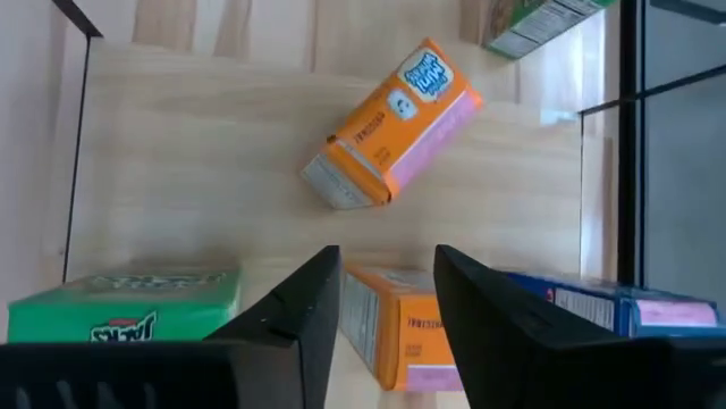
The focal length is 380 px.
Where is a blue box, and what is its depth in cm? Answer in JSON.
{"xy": [636, 311], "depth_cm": 19.9}
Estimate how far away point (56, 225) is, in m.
0.268
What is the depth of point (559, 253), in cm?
33.4
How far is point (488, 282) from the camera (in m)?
0.081
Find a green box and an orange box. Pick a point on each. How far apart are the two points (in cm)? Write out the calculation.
Green box: pixel (165, 305), depth ≈ 14.2 cm
Orange box: pixel (399, 126), depth ≈ 16.2 cm
Offset in the image plane ≈ 11.6 cm
Depth offset = 16.2 - 14.2 = 2.0 cm
Distance = √(offset in the image plane² + depth offset²) = √(11.6² + 2.0²) = 11.8 cm
